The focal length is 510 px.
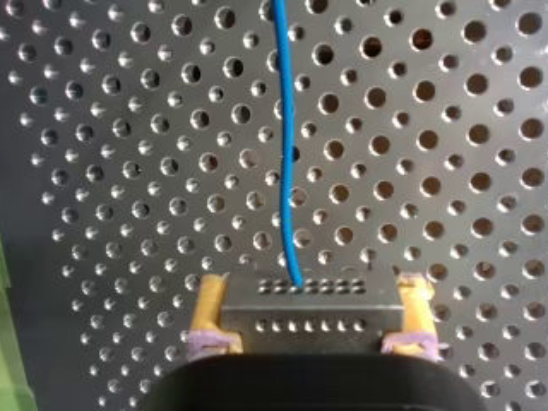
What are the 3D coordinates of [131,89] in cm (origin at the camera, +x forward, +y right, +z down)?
(24.4, -6.6, -5.3)

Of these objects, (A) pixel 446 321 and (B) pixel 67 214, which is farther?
(B) pixel 67 214

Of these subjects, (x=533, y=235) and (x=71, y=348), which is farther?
(x=71, y=348)

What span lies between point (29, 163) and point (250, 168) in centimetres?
11.6

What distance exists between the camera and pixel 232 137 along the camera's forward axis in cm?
23.7

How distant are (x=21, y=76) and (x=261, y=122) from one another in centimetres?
12.0

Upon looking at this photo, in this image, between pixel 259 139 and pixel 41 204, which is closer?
pixel 259 139

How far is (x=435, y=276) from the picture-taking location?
233 mm

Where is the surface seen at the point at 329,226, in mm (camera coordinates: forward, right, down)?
(236, 26, 10)

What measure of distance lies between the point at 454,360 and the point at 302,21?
16.7cm

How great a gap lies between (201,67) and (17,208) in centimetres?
12.7

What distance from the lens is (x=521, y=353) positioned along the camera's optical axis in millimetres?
227

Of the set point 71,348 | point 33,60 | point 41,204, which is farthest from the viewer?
point 71,348

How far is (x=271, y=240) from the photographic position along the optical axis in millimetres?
248

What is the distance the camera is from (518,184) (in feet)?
0.686

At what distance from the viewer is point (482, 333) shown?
0.753 ft

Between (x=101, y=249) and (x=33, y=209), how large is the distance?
41 mm

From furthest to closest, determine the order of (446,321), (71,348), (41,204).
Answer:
(71,348) → (41,204) → (446,321)

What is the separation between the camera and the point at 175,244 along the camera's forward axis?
260 mm

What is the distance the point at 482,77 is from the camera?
20.5 cm

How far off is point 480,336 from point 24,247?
237mm

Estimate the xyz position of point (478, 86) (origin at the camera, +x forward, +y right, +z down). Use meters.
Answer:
(0.206, 0.083, -0.048)

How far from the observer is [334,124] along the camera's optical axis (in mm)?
223
